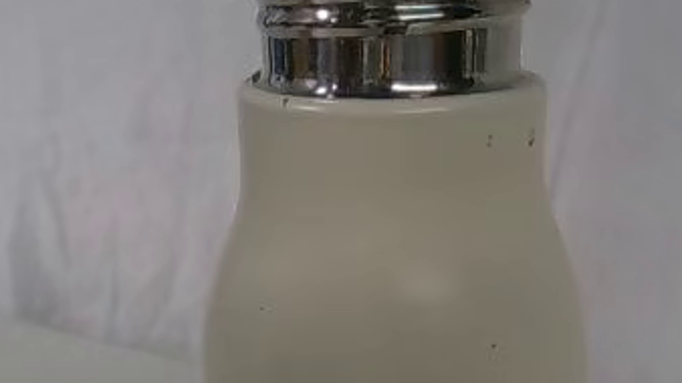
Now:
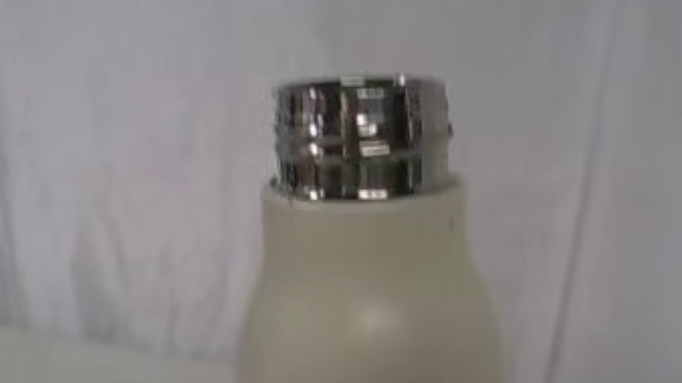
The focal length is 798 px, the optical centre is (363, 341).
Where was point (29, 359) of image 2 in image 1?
out of view
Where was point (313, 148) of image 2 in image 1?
moved
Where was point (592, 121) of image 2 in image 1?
[559, 143]
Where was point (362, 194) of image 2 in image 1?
moved
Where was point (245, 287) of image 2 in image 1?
[193, 277]
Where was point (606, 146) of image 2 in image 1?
[571, 168]
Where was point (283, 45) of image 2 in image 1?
[252, 34]
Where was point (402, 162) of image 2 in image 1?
moved
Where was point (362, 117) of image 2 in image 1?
moved
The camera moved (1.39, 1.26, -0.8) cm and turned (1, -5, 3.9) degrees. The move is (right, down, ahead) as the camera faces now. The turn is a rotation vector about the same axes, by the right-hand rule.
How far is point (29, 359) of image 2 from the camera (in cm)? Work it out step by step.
Match in image 1: out of view, so can't triangulate
Depth ≈ 64.7 cm
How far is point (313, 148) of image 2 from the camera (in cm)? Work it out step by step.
Match in image 1: it moved, so can't triangulate
Depth ≈ 16.7 cm
